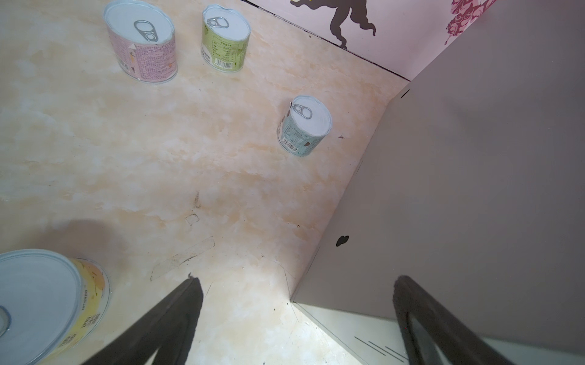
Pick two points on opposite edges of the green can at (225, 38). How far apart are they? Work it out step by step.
True size ≈ 7.1 cm
Edge pixels: (202, 33), (247, 44)
Size in the image = √((247 − 202)² + (44 − 33)²) = 46 px
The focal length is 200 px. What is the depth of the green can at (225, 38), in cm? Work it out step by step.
Distance from the camera = focal length × true size ÷ size in the image = 200 × 7.1 ÷ 46 = 30.9 cm
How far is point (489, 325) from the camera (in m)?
0.086
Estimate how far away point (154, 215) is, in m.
0.238
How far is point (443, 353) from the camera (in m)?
0.065
